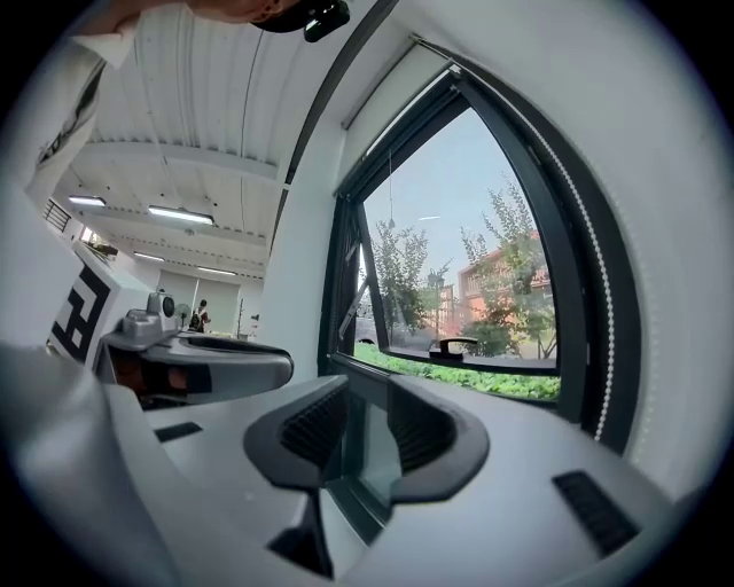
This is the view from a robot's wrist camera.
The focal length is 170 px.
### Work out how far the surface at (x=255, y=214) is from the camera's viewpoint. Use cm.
About 239.4 cm

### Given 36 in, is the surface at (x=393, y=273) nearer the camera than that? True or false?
True

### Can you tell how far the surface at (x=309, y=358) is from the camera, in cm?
About 62.4 cm

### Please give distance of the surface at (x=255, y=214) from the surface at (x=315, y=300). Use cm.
About 266.2 cm

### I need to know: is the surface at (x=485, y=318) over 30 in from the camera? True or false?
False

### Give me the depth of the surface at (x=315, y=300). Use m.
About 0.683 m

